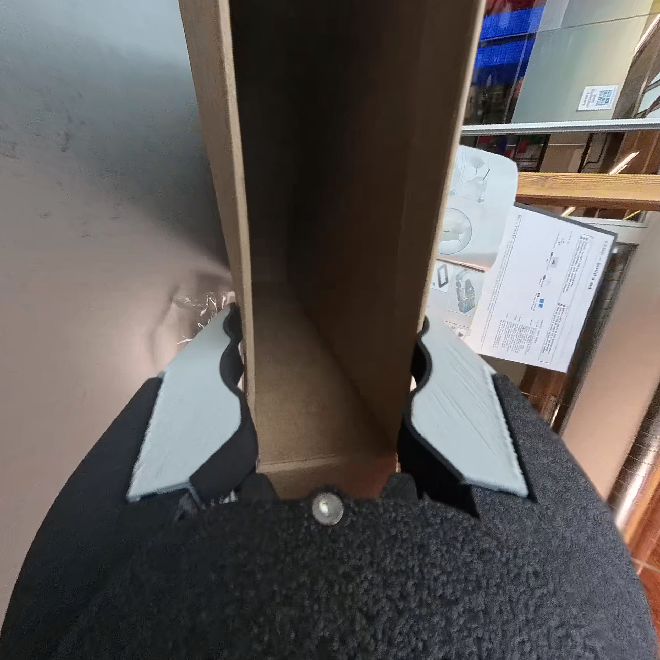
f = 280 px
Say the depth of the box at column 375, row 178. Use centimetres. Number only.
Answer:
13.7
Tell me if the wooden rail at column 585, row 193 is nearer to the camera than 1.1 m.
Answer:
no
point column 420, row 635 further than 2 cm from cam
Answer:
yes
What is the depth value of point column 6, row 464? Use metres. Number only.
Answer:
0.246
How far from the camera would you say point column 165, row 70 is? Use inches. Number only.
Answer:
11.0
